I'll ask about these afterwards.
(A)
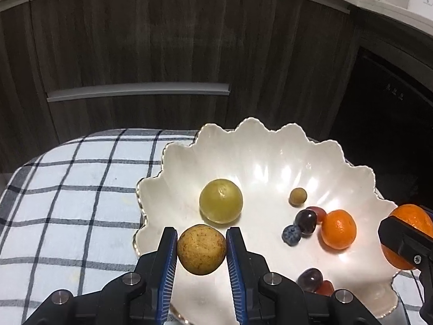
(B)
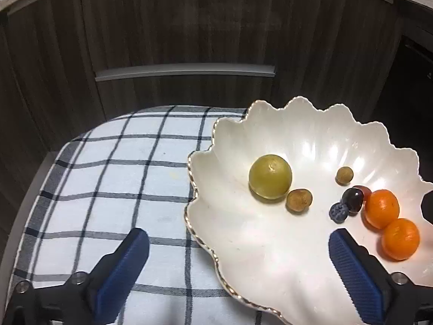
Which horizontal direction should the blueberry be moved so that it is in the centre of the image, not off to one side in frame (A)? Left.
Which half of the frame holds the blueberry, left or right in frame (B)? Right.
